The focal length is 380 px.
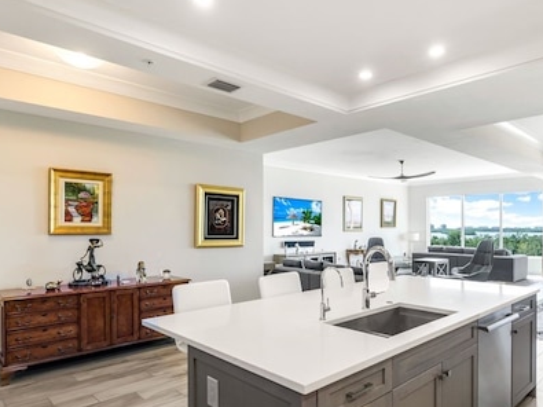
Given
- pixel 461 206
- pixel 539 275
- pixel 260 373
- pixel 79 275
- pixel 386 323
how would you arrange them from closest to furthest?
1. pixel 260 373
2. pixel 386 323
3. pixel 79 275
4. pixel 539 275
5. pixel 461 206

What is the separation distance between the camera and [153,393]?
3.15 m

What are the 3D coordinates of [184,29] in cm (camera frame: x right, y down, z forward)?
(-58, -120, 284)

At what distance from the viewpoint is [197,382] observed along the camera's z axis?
1.72 m

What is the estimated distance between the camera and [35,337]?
3.59 metres

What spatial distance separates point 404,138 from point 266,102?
3145 millimetres

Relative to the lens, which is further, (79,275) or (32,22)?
(79,275)

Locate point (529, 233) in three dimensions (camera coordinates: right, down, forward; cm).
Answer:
(712, 81, 950)

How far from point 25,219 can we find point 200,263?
1935 mm

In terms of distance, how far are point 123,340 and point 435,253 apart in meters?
8.01

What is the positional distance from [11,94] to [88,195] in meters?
1.15

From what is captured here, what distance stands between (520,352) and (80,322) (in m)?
3.90

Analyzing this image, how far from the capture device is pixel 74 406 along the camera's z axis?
2.99 m

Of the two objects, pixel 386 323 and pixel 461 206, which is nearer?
pixel 386 323

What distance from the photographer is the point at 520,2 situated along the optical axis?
225cm

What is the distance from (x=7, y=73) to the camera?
147 inches

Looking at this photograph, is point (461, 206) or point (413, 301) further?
point (461, 206)

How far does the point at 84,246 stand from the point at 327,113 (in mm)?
3003

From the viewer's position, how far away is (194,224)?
16.8ft

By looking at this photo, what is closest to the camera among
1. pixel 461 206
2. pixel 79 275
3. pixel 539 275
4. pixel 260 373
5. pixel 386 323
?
pixel 260 373

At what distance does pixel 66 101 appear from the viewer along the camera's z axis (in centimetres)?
396

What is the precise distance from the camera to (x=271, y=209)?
28.9ft

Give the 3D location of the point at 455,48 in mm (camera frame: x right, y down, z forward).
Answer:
(1422, -1176, 2830)
